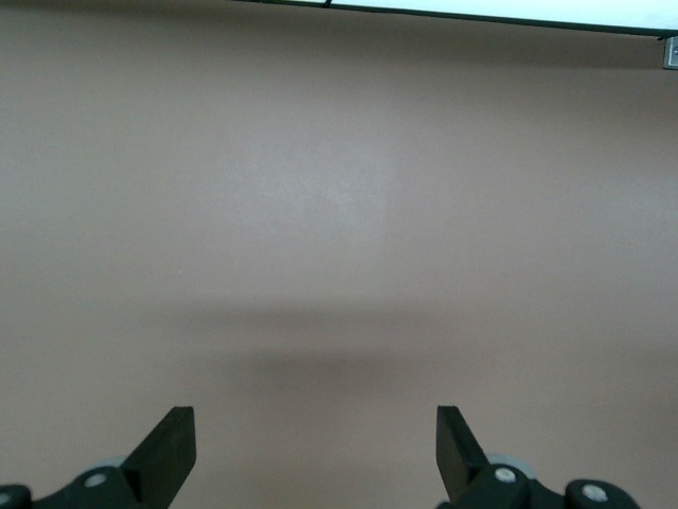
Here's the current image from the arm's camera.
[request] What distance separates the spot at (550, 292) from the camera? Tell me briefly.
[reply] The distance between the lens and the spot at (550, 292) is 22.7 inches.
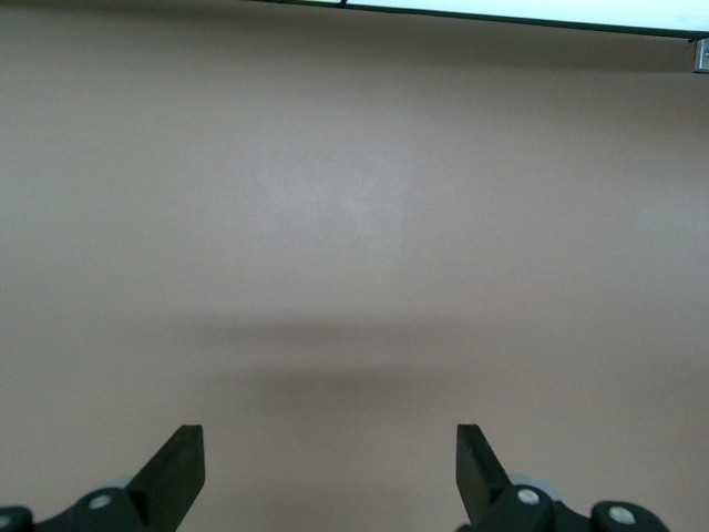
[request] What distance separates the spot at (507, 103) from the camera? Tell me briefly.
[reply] The distance between the lens and the spot at (507, 103) is 21.6 inches.
